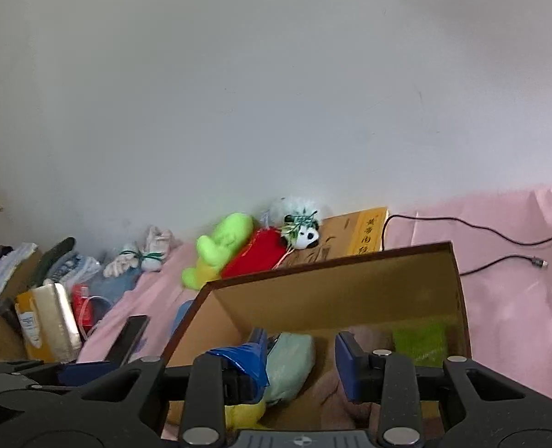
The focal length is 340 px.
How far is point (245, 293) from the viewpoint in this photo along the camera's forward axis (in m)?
0.46

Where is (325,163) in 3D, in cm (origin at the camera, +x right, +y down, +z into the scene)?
(9.4, -11.6, 64.5)

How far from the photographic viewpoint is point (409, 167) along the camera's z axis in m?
0.59

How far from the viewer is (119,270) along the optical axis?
2.901 feet

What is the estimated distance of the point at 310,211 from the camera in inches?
25.94

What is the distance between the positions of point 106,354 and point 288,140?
1.907ft

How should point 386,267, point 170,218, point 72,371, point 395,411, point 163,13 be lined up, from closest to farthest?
point 395,411
point 72,371
point 386,267
point 163,13
point 170,218

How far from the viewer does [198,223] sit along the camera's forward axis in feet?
2.80

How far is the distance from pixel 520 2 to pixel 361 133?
1.248ft

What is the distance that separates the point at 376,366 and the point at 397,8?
551mm

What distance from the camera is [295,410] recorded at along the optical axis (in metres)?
0.35

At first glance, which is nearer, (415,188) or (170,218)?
(415,188)

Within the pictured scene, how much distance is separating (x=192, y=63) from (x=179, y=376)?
67.0 cm

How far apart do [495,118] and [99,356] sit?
900mm

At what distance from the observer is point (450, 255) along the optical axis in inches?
12.81

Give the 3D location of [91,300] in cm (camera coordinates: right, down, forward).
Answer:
(-49.4, 19.2, 80.1)

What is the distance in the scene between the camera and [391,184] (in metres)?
0.62

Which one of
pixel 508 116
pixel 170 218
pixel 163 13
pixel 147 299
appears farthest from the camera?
pixel 170 218

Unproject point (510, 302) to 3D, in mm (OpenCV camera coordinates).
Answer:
(291, 93, 345)

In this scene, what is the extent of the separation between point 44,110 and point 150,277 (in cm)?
63.7

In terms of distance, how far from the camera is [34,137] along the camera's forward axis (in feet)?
3.05

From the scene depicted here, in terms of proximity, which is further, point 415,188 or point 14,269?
point 14,269

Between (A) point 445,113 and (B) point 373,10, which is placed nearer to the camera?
(B) point 373,10
